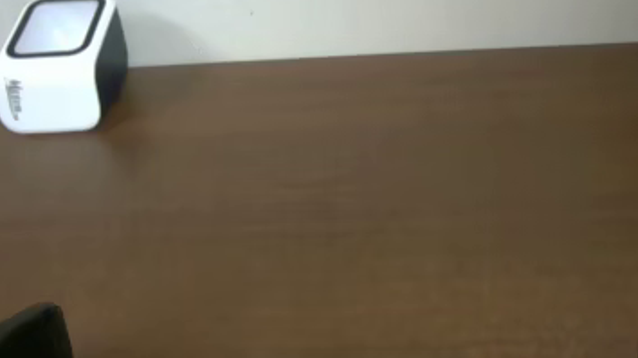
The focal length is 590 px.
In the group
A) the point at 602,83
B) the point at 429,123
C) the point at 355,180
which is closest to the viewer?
the point at 355,180

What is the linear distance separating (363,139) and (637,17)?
36.2cm

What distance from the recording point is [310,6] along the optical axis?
60.3cm

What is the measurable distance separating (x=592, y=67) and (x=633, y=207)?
23.8cm

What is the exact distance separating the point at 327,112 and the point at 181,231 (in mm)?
185

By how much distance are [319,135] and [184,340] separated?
8.69 inches

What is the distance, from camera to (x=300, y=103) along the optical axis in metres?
0.543

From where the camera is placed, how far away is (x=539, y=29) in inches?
24.10

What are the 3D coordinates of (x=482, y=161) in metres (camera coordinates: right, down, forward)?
(0.126, -0.014, 0.445)

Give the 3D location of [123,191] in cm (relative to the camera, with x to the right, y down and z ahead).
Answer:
(-14.4, 0.8, 44.5)

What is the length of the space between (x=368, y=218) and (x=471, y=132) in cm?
14.3

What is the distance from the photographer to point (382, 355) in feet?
0.998

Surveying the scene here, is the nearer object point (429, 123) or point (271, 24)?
point (429, 123)

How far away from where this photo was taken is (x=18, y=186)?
1.512ft

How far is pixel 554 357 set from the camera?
0.294m

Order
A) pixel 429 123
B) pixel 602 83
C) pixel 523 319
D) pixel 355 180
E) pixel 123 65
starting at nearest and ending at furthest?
pixel 523 319
pixel 355 180
pixel 429 123
pixel 602 83
pixel 123 65

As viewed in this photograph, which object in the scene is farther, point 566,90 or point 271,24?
point 271,24

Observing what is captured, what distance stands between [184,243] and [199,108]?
19.4 centimetres

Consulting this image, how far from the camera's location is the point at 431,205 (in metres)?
0.402

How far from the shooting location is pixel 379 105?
20.82 inches

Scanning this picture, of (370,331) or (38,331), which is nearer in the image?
(38,331)

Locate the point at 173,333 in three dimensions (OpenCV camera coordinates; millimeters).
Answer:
(-77, 83, 329)

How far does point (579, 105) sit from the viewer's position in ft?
1.656
